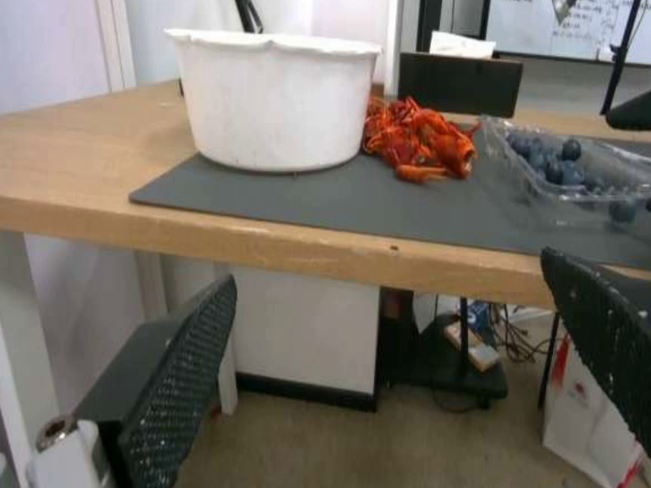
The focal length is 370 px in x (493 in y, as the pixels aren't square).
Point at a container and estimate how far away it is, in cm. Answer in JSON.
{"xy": [277, 100], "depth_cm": 32.1}
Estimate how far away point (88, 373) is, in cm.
80.8
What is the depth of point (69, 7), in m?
0.680
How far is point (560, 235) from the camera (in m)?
0.287
